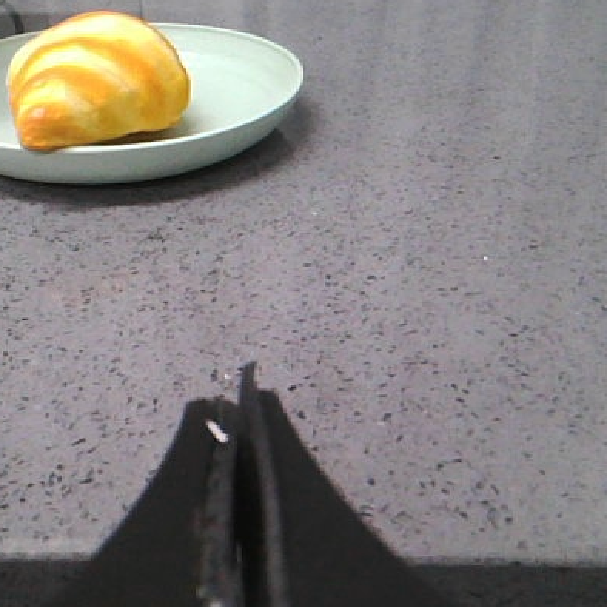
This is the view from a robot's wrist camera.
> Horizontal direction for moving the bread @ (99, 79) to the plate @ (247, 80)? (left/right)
Right.
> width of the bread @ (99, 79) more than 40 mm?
Yes.
